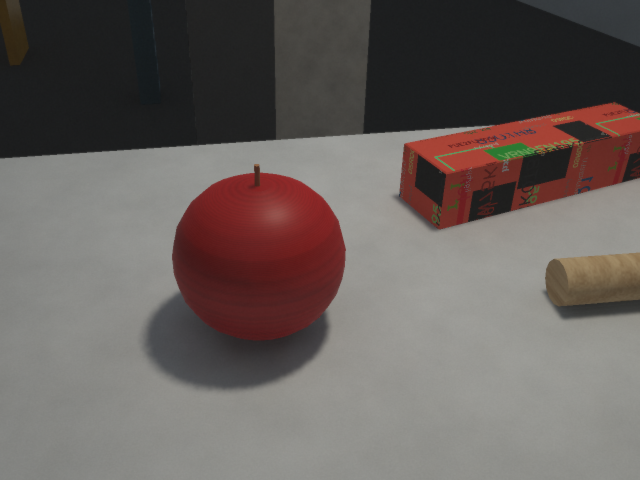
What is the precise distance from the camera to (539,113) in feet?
9.098

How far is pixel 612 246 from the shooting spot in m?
0.407

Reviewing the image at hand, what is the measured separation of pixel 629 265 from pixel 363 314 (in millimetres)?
140

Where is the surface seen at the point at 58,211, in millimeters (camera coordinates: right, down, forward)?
(-167, -18, 429)

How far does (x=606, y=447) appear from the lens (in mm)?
277

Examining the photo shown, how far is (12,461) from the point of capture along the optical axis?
0.870 ft

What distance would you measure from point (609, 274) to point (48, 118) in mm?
2629

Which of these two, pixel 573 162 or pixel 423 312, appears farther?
pixel 573 162

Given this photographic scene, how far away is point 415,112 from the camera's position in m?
2.755

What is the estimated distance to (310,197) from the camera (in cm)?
30.6

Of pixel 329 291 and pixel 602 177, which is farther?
pixel 602 177

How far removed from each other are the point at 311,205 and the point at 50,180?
245 mm

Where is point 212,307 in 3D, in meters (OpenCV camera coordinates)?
(-0.047, 0.030, 0.294)

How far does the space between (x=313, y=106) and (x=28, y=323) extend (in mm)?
1744

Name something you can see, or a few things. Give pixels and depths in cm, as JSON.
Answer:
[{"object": "box", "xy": [520, 163], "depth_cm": 42.1}]

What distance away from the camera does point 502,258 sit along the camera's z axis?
0.394 m

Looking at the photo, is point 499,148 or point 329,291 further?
point 499,148

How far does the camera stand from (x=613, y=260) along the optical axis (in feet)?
1.143
